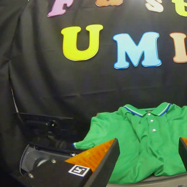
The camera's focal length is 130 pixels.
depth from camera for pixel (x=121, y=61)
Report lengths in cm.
About 88.3 cm from the camera.

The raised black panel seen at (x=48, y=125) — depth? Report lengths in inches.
It's 19.4 in away.

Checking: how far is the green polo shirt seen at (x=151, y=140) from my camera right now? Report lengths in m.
Around 0.250 m.

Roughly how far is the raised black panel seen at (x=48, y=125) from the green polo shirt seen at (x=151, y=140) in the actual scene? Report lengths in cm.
approx 40.9 cm

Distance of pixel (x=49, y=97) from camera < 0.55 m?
no

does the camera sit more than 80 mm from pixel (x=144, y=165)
yes

